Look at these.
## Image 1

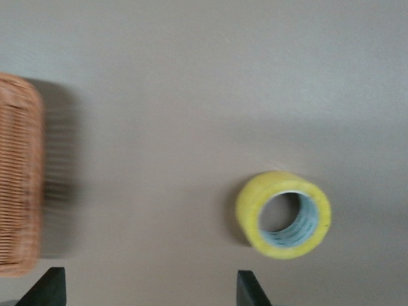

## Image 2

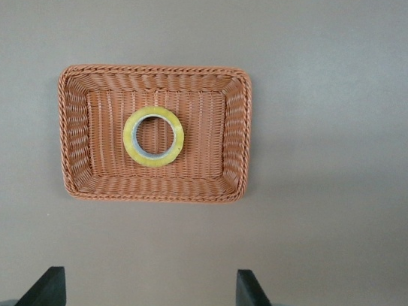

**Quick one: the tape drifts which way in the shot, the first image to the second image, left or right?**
left

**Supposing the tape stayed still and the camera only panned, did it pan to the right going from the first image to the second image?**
yes

